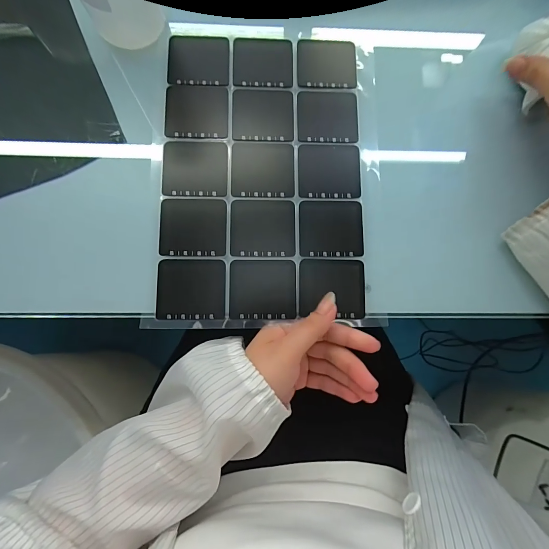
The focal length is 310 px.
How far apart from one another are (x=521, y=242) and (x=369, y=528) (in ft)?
0.831

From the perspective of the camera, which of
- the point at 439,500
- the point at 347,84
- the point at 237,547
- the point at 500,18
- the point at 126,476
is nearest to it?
the point at 237,547

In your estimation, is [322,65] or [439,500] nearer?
[439,500]

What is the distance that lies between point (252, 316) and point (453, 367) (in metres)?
0.587

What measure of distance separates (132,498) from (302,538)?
12.5 cm

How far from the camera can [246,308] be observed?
0.254 m

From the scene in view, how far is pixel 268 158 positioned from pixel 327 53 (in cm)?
12.0

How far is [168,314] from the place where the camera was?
0.817ft

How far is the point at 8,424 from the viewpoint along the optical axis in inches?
19.34

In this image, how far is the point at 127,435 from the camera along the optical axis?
235mm

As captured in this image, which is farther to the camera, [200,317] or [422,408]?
[422,408]

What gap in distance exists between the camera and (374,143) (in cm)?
28.0

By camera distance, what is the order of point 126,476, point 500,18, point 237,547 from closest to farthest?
point 237,547 → point 126,476 → point 500,18

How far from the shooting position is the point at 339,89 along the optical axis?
0.285 meters

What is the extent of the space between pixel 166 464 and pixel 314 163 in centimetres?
26.9

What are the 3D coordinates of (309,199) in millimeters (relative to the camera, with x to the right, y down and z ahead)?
(31, -66, 270)

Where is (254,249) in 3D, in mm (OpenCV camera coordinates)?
(-17, -21, 261)

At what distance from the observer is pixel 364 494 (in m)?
0.275

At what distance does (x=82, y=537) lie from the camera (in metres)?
0.225

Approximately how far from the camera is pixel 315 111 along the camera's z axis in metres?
0.281

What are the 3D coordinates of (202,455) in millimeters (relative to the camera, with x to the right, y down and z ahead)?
(-49, 122, 206)

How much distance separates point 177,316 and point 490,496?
300mm

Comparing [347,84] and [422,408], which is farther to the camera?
[422,408]
